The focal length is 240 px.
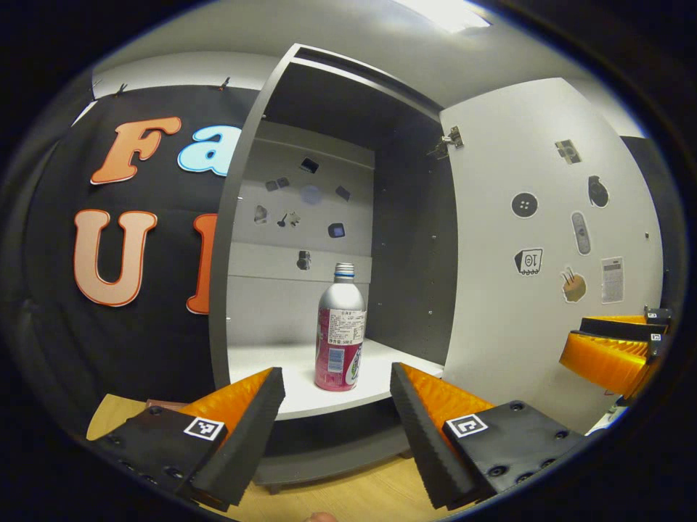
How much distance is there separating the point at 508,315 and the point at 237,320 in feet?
1.62

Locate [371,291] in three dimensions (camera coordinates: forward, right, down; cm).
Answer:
(59.4, 6.0, 9.1)

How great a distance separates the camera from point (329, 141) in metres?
0.58

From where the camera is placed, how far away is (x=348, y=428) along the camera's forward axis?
37.6cm

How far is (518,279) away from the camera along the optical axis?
0.27 m

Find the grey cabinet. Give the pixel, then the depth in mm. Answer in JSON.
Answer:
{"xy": [248, 239], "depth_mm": 454}

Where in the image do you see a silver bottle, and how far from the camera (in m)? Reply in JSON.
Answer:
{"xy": [340, 333], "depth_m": 0.280}

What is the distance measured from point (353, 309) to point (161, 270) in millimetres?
534

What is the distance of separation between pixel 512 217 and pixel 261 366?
485 mm

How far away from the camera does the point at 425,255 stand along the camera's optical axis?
0.45 metres

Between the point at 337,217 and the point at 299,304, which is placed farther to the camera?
the point at 337,217

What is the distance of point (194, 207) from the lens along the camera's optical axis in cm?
53.3

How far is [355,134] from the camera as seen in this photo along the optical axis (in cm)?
54.9

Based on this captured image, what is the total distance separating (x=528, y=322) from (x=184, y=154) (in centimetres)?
93.6

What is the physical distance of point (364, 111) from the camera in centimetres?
41.5

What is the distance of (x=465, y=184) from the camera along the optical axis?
36.0 cm

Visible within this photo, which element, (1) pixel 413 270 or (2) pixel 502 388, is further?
(1) pixel 413 270

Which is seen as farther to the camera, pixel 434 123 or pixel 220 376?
pixel 434 123

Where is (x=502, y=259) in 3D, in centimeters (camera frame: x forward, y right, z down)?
(29.5, 23.1, -0.3)
